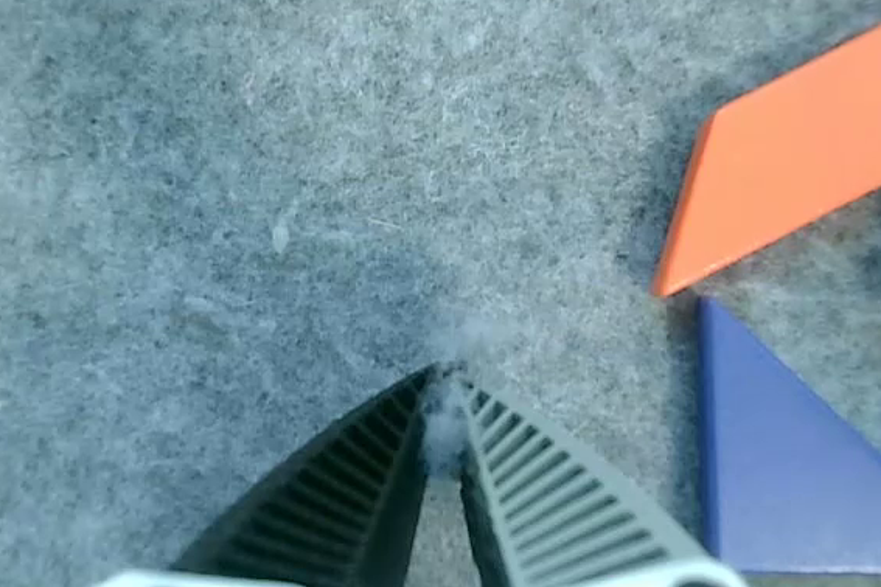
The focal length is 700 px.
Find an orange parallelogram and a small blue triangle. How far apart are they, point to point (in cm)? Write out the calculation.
Orange parallelogram: pixel (828, 132), depth ≈ 12.1 cm
Small blue triangle: pixel (804, 497), depth ≈ 11.7 cm
Offset across the image ≈ 6.2 cm
Depth offset = 12.1 − 11.7 = 0.4 cm
Distance = √(offset across the image² + depth offset²) = √(6.2² + 0.4²) = 6.2 cm
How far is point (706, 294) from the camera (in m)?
0.130
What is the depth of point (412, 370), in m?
0.133
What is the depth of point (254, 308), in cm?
13.6
